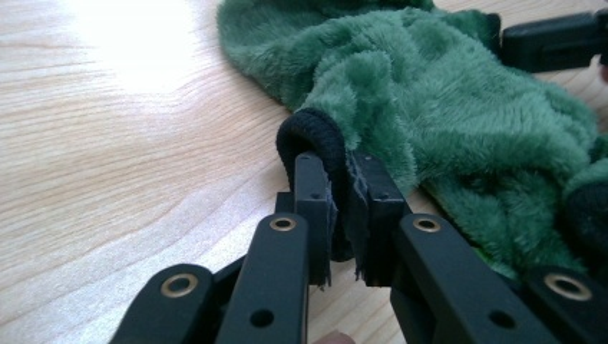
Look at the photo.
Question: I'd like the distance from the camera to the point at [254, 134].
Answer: about 12.9 centimeters

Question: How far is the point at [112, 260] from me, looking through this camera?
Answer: about 9.1 centimeters

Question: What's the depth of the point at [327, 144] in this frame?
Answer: about 8.7 centimeters

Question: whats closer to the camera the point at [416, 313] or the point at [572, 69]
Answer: the point at [416, 313]

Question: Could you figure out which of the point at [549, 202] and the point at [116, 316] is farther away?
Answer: the point at [549, 202]

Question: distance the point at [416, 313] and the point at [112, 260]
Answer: about 8.4 centimeters

